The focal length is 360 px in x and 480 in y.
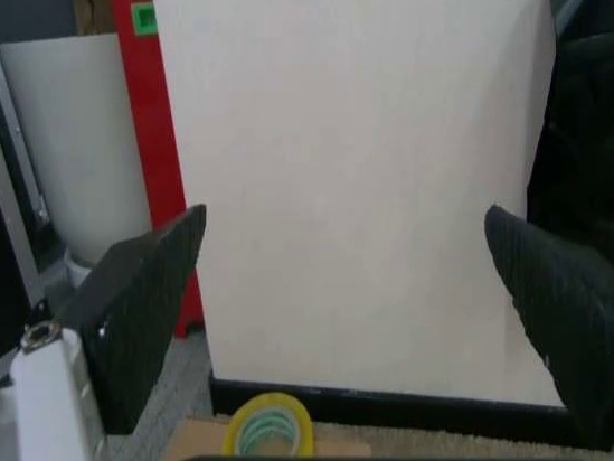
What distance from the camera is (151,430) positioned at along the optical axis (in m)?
0.646

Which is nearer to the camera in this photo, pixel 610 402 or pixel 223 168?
pixel 610 402

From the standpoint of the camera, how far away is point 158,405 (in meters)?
0.683

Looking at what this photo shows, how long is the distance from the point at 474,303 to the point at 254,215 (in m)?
0.327

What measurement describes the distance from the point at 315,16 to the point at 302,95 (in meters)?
0.074

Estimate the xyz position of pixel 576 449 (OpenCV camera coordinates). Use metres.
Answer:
(0.401, 0.243, 0.527)

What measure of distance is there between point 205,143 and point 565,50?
43.5 cm

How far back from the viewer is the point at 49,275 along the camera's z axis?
1066 millimetres

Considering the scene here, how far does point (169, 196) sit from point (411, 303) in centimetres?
47.6

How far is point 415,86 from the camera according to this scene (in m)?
0.435

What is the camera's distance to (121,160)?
0.773 meters

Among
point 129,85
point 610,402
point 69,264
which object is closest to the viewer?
point 610,402

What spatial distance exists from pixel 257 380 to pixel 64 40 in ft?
1.989

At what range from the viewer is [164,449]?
610 millimetres

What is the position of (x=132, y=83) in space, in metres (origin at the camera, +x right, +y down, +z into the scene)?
(-0.321, -0.203, 0.668)

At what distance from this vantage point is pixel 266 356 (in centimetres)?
60.3

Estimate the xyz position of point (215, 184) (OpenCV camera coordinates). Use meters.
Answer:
(-0.133, -0.051, 0.531)

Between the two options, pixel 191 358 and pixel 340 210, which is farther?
pixel 191 358

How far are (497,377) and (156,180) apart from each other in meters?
0.645

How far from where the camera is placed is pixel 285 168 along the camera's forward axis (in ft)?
1.644

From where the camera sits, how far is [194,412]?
66.1cm

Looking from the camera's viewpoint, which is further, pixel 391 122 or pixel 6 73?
pixel 6 73

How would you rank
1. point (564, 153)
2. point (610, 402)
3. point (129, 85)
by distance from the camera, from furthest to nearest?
point (129, 85), point (564, 153), point (610, 402)
